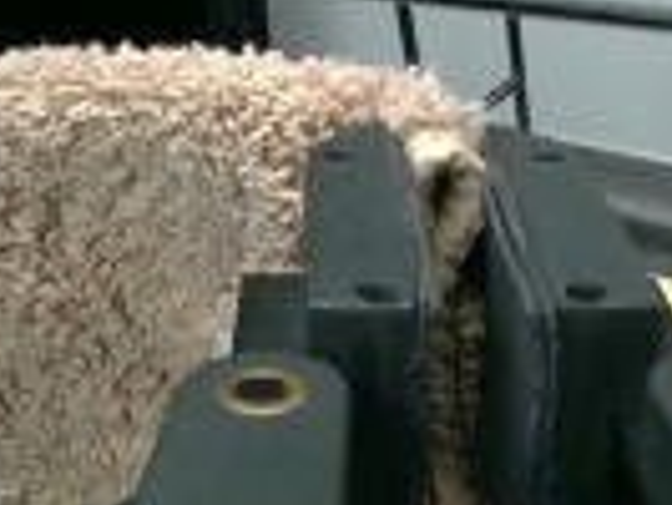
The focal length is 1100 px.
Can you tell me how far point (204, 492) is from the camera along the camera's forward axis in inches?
2.43

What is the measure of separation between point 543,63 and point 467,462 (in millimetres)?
1706

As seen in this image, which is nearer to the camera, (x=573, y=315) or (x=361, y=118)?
(x=573, y=315)

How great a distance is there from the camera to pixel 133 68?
0.158 meters

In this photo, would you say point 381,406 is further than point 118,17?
No

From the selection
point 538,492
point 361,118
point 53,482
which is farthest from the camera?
point 53,482

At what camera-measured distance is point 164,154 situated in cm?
14.8

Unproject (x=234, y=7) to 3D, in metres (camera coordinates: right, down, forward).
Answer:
(-0.157, -0.384, 1.692)

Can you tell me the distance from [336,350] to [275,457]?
0.047 ft

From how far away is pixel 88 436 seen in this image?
17.9cm

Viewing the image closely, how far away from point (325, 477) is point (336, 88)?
0.070 m

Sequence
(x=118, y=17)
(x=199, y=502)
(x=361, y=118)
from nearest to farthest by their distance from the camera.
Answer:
(x=199, y=502) → (x=361, y=118) → (x=118, y=17)

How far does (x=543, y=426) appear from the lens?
8.1cm

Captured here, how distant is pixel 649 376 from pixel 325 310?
22mm

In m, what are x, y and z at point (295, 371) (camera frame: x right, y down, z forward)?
(-0.003, 0.008, 0.074)

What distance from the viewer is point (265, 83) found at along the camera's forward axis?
0.136m

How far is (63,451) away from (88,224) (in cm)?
4.2

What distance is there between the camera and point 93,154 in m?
0.159

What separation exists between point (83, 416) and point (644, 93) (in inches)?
62.55

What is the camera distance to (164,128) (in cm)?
14.7

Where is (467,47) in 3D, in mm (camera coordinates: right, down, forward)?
(218, -340, 1797)

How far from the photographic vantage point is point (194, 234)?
0.484 ft

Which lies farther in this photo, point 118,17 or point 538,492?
point 118,17
